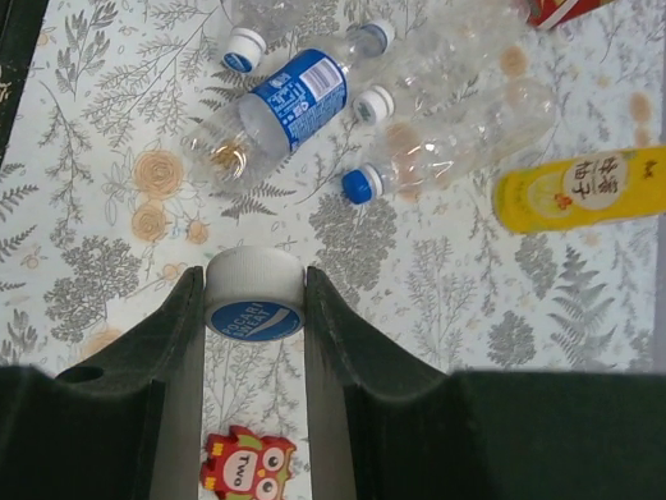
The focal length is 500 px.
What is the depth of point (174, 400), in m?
0.07
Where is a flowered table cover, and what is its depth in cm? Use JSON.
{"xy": [101, 216], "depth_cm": 39.1}
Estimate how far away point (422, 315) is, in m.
0.48
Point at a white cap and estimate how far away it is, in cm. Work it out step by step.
Position in the image: (373, 106)
Opposite edges: (356, 116), (390, 96)
Size in pixels = sqrt((390 - 356)^2 + (116 - 96)^2) = 39 px
Physical size ≈ 3.4 cm
Distance from the camera = focal length * physical size / size in pixels = 500 * 3.4 / 39 = 43.6 cm
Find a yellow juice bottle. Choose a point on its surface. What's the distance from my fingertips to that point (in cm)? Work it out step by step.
Where the fingertips would meet: at (260, 280), depth ≈ 14.9 cm
Yellow juice bottle: at (618, 184), depth ≈ 39.7 cm
Forward = object depth - fingertip depth = 39.7 - 14.9 = 24.8 cm
Right of the fingertips ≈ 28.3 cm
Down from the fingertips ≈ -4.4 cm
Straight-line distance = sqrt(forward^2 + right^2 + down^2) = sqrt(24.8^2 + 28.3^2 + (-4.4)^2) = 37.9 cm
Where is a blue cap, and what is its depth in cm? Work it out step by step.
Position in the image: (357, 183)
Opposite edges: (351, 171), (362, 202)
Size in pixels = sqrt((362 - 351)^2 + (202 - 171)^2) = 33 px
Physical size ≈ 2.9 cm
Distance from the camera = focal length * physical size / size in pixels = 500 * 2.9 / 33 = 43.9 cm
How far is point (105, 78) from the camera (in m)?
0.40
